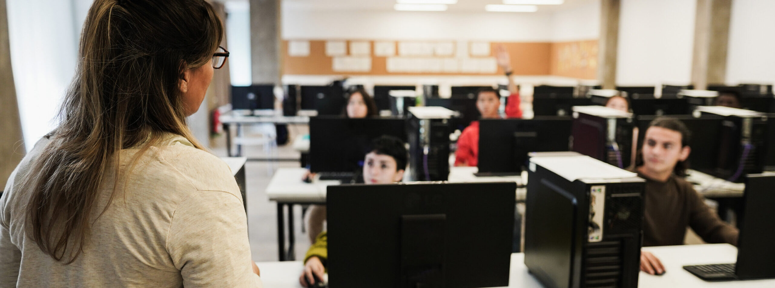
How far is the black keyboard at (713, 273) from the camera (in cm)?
172.2
